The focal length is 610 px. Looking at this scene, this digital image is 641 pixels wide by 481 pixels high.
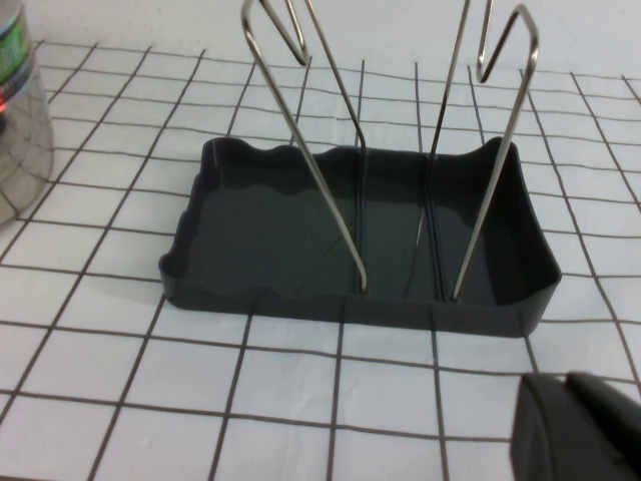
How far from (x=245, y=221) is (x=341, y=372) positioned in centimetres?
12.6

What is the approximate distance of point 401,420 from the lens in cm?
27.1

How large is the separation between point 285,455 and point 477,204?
218mm

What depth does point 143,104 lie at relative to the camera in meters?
0.481

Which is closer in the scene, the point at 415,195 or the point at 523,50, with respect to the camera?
the point at 415,195

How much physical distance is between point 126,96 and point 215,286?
0.256 m

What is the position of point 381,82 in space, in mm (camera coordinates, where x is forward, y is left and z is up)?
(521, -54, 147)

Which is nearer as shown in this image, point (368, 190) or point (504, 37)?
point (368, 190)

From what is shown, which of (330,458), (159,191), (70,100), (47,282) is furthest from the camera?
(70,100)

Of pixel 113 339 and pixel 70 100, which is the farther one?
pixel 70 100

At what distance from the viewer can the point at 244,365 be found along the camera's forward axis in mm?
287

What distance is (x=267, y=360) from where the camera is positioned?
11.40 inches

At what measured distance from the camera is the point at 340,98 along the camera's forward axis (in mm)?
498

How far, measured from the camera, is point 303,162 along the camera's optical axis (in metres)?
0.407

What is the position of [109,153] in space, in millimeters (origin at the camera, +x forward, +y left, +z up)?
(428, 146, 70)

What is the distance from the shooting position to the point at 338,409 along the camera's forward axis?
272mm

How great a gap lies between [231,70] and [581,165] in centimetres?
29.6

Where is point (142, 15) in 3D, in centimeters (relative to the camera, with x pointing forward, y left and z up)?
(54.5, 15.6, 21.2)

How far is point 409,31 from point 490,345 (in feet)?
1.068

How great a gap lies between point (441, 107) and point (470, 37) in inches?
3.32

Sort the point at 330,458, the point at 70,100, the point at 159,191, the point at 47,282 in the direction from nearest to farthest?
the point at 330,458 → the point at 47,282 → the point at 159,191 → the point at 70,100

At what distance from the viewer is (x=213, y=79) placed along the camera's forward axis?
0.518 metres

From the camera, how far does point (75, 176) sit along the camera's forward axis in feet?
1.331
